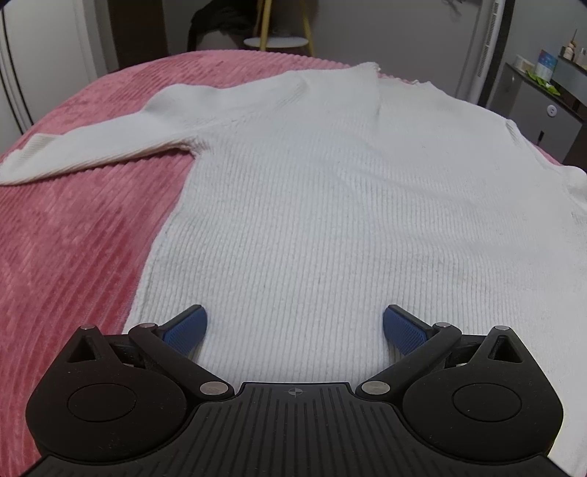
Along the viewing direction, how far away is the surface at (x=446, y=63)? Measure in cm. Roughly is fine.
approx. 117 centimeters
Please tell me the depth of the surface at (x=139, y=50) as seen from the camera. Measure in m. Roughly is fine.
approx. 1.84 meters
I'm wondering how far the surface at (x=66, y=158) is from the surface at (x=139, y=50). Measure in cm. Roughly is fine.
approx. 268 centimeters
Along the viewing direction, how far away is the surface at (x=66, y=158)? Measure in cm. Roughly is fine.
approx. 23 centimeters
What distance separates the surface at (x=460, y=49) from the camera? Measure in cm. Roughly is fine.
approx. 106 centimeters
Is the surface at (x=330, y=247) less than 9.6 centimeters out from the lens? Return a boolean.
false
